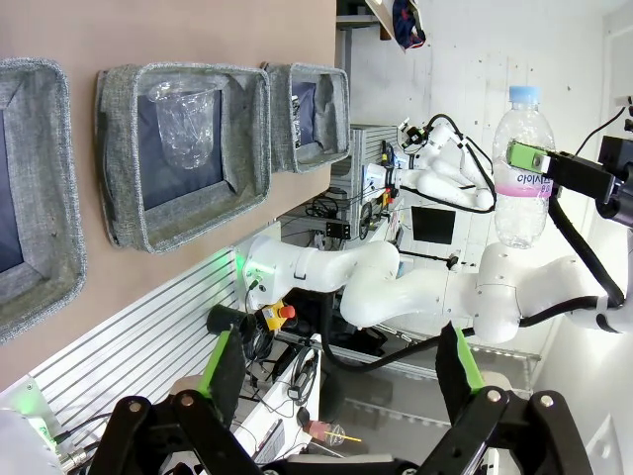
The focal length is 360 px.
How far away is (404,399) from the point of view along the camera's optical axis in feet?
10.158

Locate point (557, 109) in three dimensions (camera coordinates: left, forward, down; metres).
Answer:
(-2.230, 2.711, -1.266)

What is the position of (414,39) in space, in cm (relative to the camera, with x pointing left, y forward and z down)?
(-67.4, 224.1, -147.1)

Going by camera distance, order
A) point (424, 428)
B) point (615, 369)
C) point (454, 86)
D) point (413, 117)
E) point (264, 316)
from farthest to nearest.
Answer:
point (413, 117) → point (454, 86) → point (424, 428) → point (615, 369) → point (264, 316)

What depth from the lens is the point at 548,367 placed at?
10.110ft

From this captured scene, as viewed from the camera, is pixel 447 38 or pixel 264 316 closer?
pixel 264 316

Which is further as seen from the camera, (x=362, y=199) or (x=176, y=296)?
(x=362, y=199)

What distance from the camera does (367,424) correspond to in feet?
9.270

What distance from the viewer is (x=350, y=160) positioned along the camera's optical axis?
6.083ft

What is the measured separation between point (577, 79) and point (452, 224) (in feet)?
6.453

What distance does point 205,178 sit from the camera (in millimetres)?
558

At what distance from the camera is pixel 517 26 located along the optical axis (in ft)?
8.544

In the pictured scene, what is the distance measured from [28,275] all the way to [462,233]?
142.64 inches

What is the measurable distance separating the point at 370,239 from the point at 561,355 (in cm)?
245.3

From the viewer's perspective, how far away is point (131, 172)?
34.0 cm

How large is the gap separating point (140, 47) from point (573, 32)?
147.91 inches

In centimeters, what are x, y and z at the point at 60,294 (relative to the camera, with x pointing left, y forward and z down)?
(25.2, 28.1, 4.9)

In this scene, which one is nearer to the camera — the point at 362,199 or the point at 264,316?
the point at 264,316

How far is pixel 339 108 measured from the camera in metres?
0.862

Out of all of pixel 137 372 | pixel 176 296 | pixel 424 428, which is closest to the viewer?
pixel 137 372

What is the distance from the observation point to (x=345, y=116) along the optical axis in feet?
2.889

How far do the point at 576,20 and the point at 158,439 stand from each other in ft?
13.173

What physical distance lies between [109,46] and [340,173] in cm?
163.2
